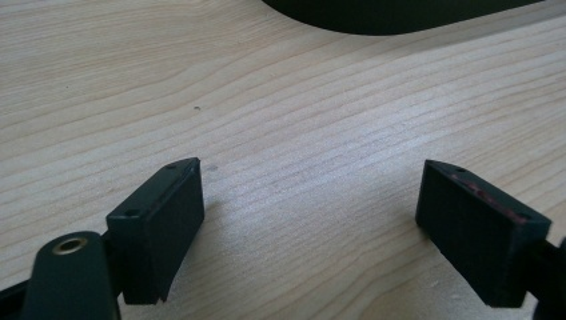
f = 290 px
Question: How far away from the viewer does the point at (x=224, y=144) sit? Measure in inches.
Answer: 4.8 inches

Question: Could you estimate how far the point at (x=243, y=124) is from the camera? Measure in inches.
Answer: 5.0 inches

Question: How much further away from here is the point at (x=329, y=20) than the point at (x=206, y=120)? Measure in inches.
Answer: 1.0 inches

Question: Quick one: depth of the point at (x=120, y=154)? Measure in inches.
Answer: 4.7 inches

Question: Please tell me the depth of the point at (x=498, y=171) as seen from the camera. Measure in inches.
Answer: 4.7 inches

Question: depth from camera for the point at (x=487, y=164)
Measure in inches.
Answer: 4.7 inches

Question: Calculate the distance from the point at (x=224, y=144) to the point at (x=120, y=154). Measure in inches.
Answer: 1.7 inches

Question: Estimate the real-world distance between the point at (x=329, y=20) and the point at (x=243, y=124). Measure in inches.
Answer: 3.0 inches

